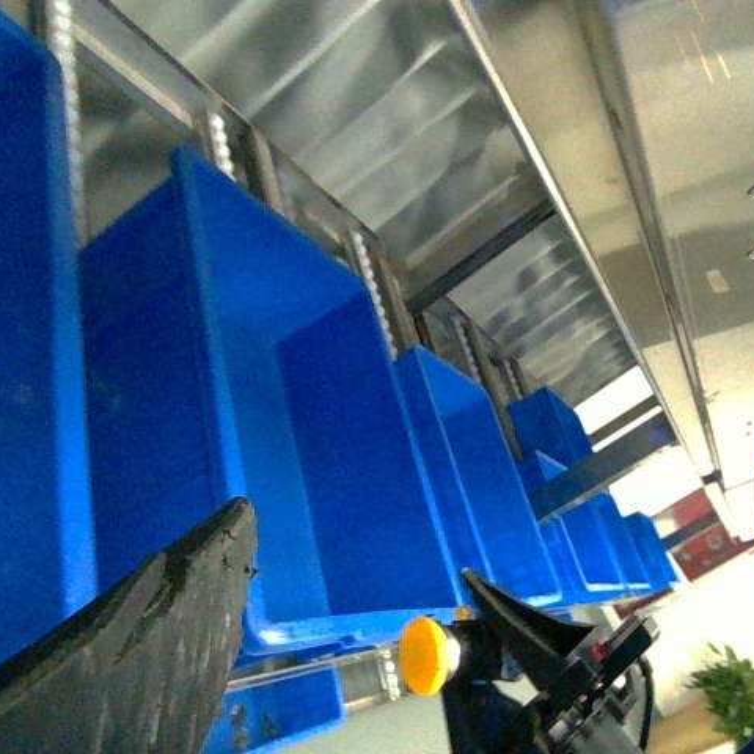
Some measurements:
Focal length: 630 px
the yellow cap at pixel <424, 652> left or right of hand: Left.
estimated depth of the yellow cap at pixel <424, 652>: 34.4 centimeters.
